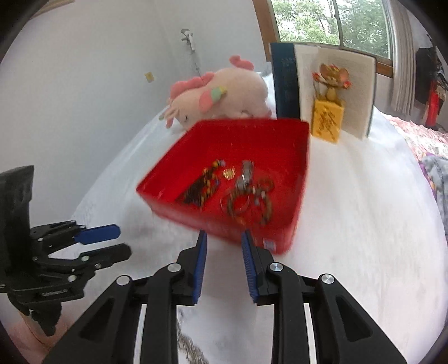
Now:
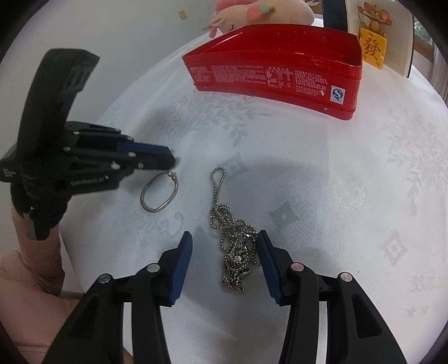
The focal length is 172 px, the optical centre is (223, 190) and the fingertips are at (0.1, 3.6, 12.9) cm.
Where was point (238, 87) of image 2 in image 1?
[192, 215]
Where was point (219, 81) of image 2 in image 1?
[174, 205]
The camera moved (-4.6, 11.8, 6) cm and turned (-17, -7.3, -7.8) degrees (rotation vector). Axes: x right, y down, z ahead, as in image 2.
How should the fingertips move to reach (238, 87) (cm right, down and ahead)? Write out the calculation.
Same point in image 1: (192, 215)
Lens distortion: too large to triangulate
Depth ≈ 20.3 cm
Right of the camera ≈ 2.1 cm
Down from the camera ≈ -14.0 cm
Offset = (right, down, depth) − fingertips = (2.1, -14.0, 20.3) − (0.1, 3.6, 12.9) = (2.0, -17.6, 7.4) cm
Between the fingers? no
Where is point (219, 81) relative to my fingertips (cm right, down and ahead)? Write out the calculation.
Same point in image 1: (174, 205)
Lens distortion: too large to triangulate
Depth ≈ 21.2 cm
Right of the camera ≈ -0.6 cm
Down from the camera ≈ -15.7 cm
Offset = (right, down, depth) − fingertips = (-0.6, -15.7, 21.2) − (0.1, 3.6, 12.9) = (-0.7, -19.3, 8.3) cm
Between the fingers? no
